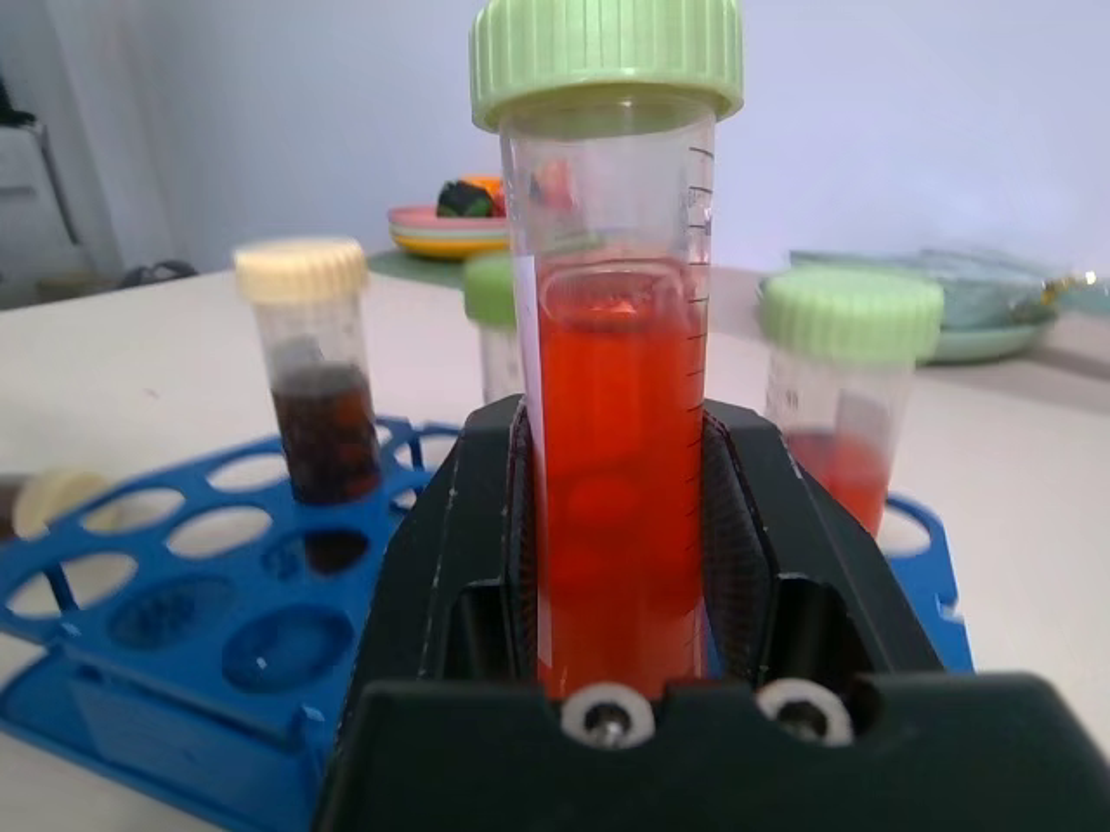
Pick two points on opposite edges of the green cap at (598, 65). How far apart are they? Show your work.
Real size ≈ 3.1 cm
Edges: (470, 65), (741, 65)
Size in pixels = 741 - 470 = 271 px
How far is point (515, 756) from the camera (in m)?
0.054
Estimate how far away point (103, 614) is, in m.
0.155
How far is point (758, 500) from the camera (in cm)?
7.3
